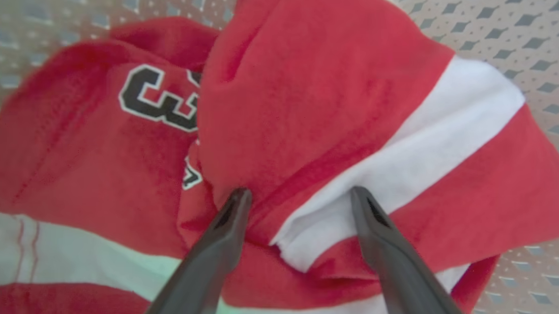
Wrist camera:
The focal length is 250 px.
Prompt: Which is closer to where the photo was taken from, point (473, 21) or point (512, 312)?
Response: point (512, 312)

Prompt: Work out how far point (527, 90) is from the camera's viewpoint. (in centimeters) Digits only.
Response: 12.8

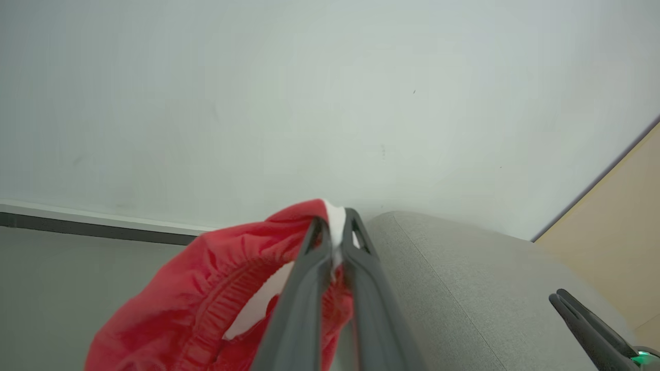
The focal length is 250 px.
Prompt: Work out how far point (454, 296) is from the camera's viewpoint. (in centimeters) Digits only.
Response: 48.5

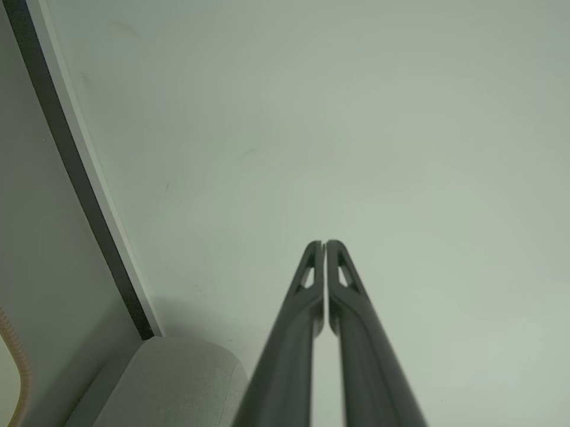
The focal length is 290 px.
Prompt: Work out how far point (544, 75) is from the camera's viewpoint. (in centimeters) Digits only.
Response: 44.4

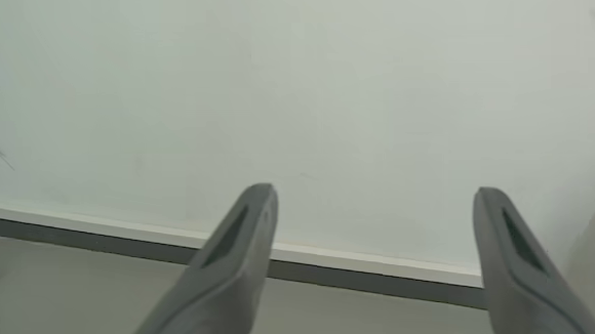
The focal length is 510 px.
Prompt: Work out how far point (252, 60) is from the camera's viewpoint. (in centimeters) Digits only.
Response: 66.4

